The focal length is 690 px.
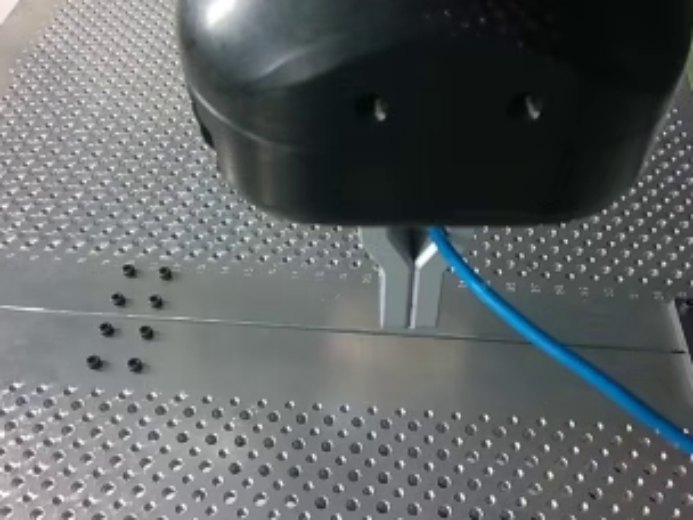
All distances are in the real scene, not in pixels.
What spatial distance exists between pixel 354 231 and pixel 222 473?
0.798 ft

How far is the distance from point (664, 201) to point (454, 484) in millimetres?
353

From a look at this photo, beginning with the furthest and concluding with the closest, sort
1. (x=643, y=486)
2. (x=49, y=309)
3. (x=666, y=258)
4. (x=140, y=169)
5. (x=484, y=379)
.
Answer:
(x=140, y=169) > (x=666, y=258) > (x=49, y=309) > (x=484, y=379) > (x=643, y=486)

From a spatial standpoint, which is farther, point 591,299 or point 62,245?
point 62,245

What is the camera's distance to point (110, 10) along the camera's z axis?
0.858 m

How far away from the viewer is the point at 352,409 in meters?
0.494

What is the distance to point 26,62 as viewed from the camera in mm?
784

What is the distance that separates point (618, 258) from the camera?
1.947 feet

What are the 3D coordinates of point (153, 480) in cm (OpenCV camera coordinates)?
(-12.8, 14.6, 46.1)

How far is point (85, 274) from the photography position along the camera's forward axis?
578mm

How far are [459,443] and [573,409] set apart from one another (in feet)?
0.292

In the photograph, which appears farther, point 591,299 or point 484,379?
point 591,299

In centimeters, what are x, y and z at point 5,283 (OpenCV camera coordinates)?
(-27.7, 2.0, 57.1)

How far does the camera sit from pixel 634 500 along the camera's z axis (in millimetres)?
451

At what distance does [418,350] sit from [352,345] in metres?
0.051

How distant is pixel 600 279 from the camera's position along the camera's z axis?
22.74 inches

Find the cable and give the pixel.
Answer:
(598, 382)

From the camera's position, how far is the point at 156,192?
64.5cm
